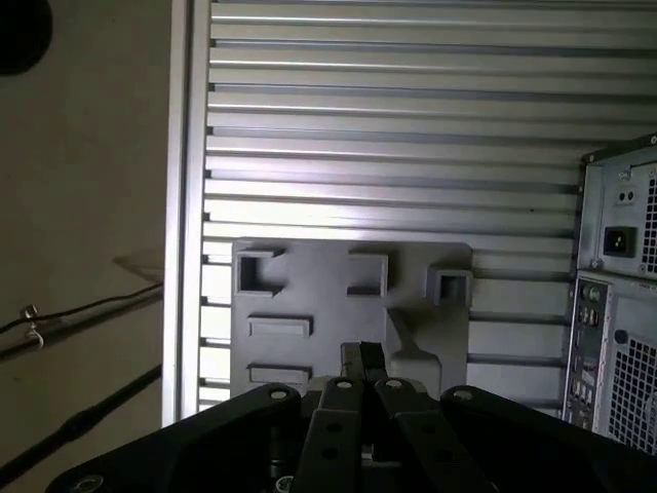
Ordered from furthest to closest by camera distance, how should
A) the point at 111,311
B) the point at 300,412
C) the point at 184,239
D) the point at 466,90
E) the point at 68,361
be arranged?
the point at 68,361 → the point at 111,311 → the point at 184,239 → the point at 466,90 → the point at 300,412

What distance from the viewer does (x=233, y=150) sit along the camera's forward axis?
0.37 metres

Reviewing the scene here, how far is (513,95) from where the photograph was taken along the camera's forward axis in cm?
35.2

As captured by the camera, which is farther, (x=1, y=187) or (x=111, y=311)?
(x=1, y=187)

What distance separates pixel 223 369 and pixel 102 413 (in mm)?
458

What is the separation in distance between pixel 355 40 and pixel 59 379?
4.327 feet

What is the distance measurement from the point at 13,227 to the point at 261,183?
1203 millimetres

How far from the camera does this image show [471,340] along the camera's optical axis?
14.57 inches

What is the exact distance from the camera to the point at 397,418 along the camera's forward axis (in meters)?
0.10

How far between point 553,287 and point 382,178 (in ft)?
0.60

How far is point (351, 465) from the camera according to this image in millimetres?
79

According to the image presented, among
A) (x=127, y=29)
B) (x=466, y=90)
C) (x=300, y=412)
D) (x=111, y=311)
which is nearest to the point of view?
(x=300, y=412)

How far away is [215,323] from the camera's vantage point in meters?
0.38

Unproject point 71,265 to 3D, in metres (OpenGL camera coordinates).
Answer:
(-0.760, -0.043, -1.185)

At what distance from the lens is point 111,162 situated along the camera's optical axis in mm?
1155

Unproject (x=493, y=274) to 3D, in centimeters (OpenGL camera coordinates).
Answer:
(14.8, -2.1, -36.5)

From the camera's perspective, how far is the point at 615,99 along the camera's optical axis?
347 millimetres

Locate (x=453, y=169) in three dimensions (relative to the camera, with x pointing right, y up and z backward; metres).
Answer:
(0.110, 0.072, -0.360)

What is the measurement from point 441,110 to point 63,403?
53.79 inches

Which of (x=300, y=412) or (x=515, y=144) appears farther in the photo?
(x=515, y=144)

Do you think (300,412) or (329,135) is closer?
(300,412)

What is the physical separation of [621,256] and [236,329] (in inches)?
12.86

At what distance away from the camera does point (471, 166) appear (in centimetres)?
35.9
